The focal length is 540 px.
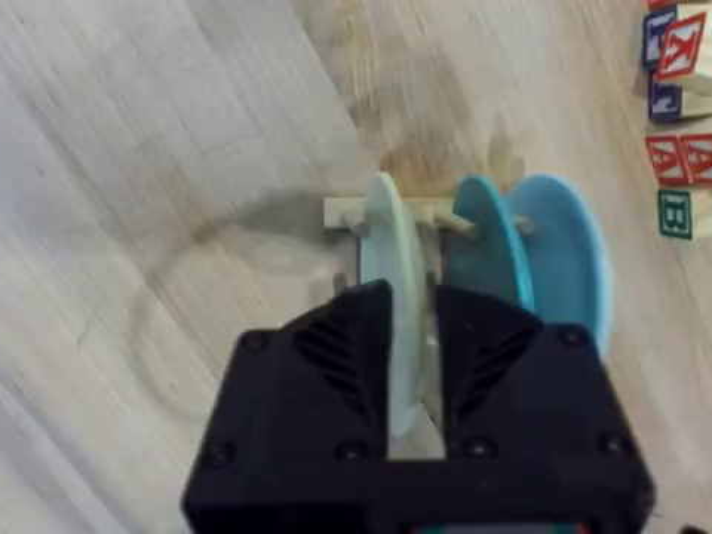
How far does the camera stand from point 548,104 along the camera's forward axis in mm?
304

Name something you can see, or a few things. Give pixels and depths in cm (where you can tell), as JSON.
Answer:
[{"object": "dish rack", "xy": [426, 220], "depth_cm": 29.0}, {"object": "pale yellow-green plate", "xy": [392, 282]}, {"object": "paler sky-blue plate", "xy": [564, 267], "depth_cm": 23.6}, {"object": "teal plate", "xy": [485, 255], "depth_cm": 23.3}]

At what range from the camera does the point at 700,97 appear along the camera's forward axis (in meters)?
0.283

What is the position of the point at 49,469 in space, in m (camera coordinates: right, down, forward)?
(-0.164, 0.110, 0.313)

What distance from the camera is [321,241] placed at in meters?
0.305

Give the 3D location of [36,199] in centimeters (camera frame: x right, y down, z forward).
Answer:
(-15.7, -3.4, 28.5)

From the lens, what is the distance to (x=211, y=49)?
276mm

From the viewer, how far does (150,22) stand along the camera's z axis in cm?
27.0

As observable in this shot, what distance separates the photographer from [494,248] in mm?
224

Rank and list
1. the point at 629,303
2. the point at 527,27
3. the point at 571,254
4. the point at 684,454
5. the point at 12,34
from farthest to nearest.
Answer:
1. the point at 684,454
2. the point at 629,303
3. the point at 527,27
4. the point at 12,34
5. the point at 571,254

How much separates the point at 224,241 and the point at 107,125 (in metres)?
0.078

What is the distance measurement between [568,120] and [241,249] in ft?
0.663

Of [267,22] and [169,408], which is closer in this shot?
[267,22]

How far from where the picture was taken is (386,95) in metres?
0.293

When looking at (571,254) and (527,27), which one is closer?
(571,254)

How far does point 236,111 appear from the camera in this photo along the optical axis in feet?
0.923

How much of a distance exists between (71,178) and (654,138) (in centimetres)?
31.8

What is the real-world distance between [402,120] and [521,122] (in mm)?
70
